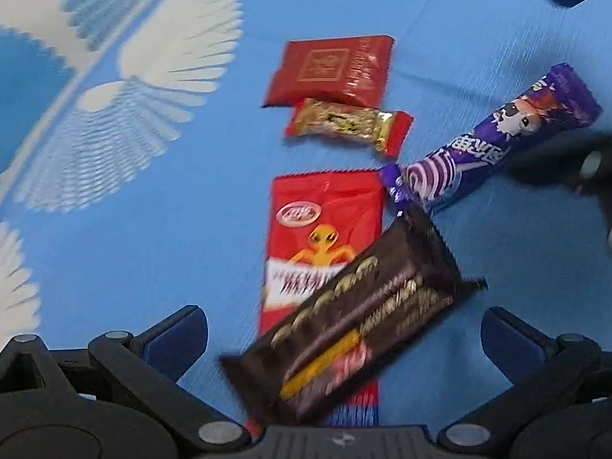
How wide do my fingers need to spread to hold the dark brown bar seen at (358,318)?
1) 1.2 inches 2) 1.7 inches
2)
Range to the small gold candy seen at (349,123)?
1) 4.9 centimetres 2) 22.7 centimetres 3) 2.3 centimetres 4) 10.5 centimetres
2)
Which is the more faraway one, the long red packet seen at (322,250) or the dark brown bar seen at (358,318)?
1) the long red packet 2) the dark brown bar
1)
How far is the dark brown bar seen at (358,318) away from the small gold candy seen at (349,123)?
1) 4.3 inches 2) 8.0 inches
1)
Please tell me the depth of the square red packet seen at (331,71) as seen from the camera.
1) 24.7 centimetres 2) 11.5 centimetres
1)
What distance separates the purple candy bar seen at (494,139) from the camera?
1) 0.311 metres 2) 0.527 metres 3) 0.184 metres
3)
